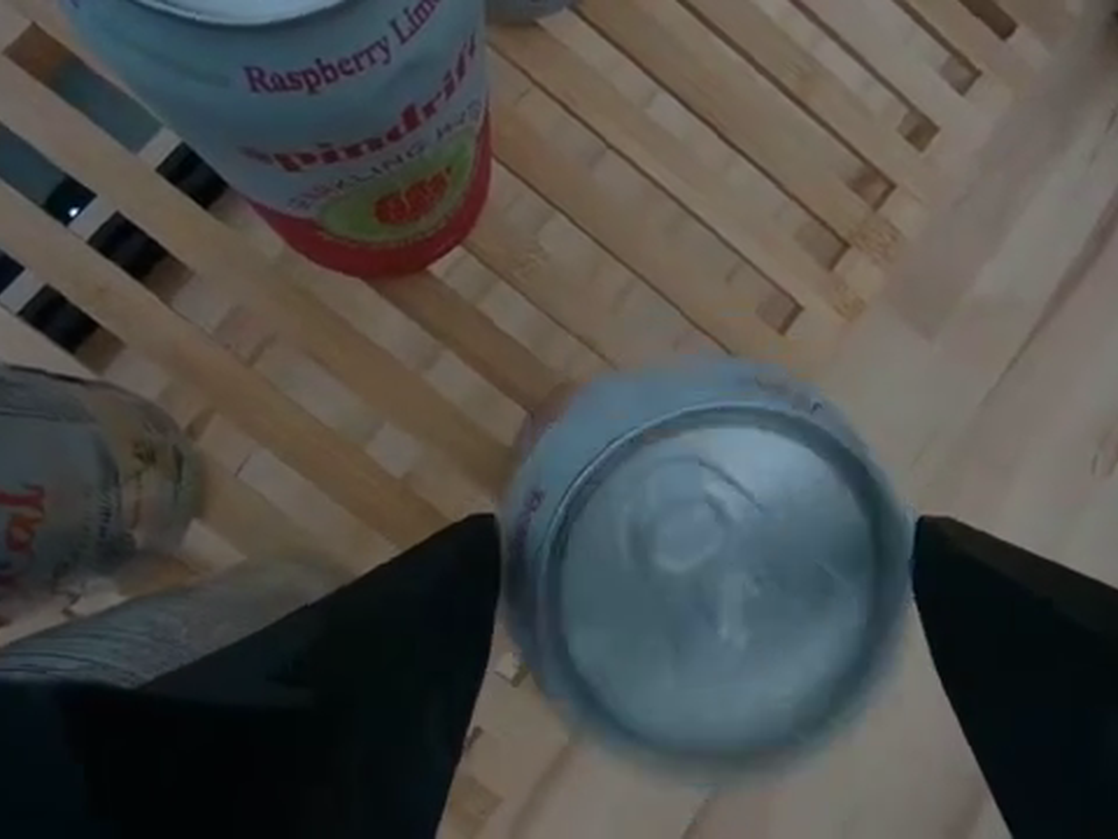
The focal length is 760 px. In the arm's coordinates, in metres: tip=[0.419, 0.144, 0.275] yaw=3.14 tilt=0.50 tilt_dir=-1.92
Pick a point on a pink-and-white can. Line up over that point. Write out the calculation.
Pink-and-white can: at (702, 586)
Spot straight below the gripper: (717, 557)
Error right in the image ≈ -0.006 m
Error up in the image ≈ -0.003 m
Image right, in the arm's axes = (cos(yaw), sin(yaw)) = (cos(3.14), sin(3.14)) = (-1.000, 0.002)
Image up, in the arm's axes = (-sin(yaw), cos(yaw)) = (-0.002, -1.000)
Move = error right × image right + error up × image up = -0.006 × (-1.000, 0.002) + (-0.003) × (-0.002, -1.000) = (0.006, 0.003) m
New position = tip + move = (0.419, 0.144) + (0.006, 0.003) = (0.425, 0.147) m
Distance to move = √(0.006² + 0.003²) = 0.007 m
Lined up before the move (within 0.02 m)? 0.007 < 0.02, so yes
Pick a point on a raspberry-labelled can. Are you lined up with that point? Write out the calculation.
Raspberry-labelled can: at (329, 117)
Spot straight below the gripper: (717, 557)
Error right in the image ≈ -0.059 m
Error up in the image ≈ 0.068 m
Image right, in the arm's axes = (cos(yaw), sin(yaw)) = (cos(3.14), sin(3.14)) = (-1.000, 0.002)
Image up, in the arm's axes = (-sin(yaw), cos(yaw)) = (-0.002, -1.000)
Move = error right × image right + error up × image up = -0.059 × (-1.000, 0.002) + 0.068 × (-0.002, -1.000) = (0.059, -0.068) m
New position = tip + move = (0.419, 0.144) + (0.059, -0.068) = (0.478, 0.076) m
Distance to move = √(0.059² + (-0.068)²) = 0.090 m
Lined up (within 0.02 m)? 0.090 ≥ 0.02, so no
